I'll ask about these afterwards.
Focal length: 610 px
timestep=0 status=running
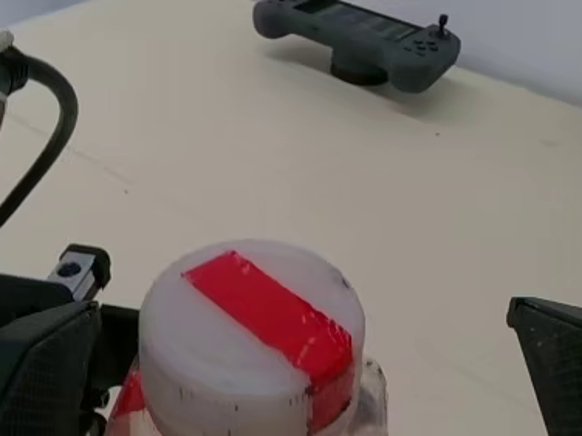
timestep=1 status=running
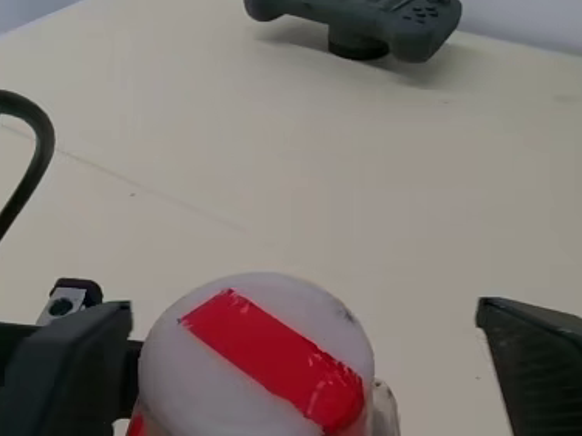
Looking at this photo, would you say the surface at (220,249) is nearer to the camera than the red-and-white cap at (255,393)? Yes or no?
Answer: No.
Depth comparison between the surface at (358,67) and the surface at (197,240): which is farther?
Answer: The surface at (358,67).
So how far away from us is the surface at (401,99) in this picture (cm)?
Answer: About 54.8 centimetres.
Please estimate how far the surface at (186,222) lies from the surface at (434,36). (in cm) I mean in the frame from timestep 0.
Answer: About 30.7 centimetres.
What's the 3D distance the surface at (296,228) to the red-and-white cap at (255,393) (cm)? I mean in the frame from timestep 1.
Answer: About 32.0 centimetres.
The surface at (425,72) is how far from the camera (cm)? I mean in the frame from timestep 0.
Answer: About 55.0 centimetres.
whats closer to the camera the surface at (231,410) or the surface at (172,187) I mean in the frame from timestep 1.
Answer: The surface at (231,410).
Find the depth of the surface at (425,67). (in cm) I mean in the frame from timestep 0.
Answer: About 55.0 centimetres.
